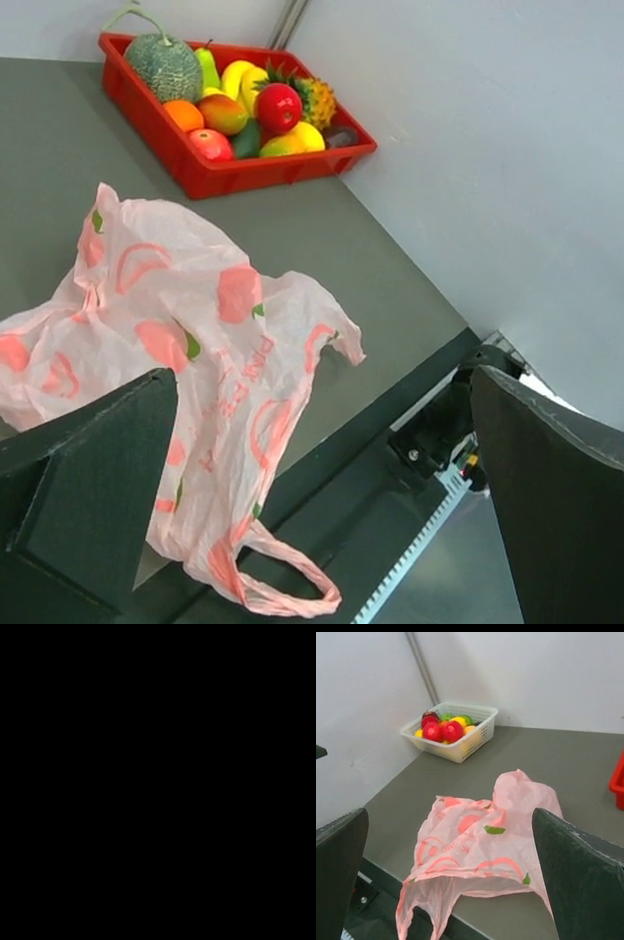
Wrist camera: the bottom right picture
Is the pink plastic bag at <492, 835> leftward or rightward of the gripper?
right
How deep is the pink plastic bag at <492, 835> relative to the fingertips, in the gripper's pointing direction in millimetres?
163
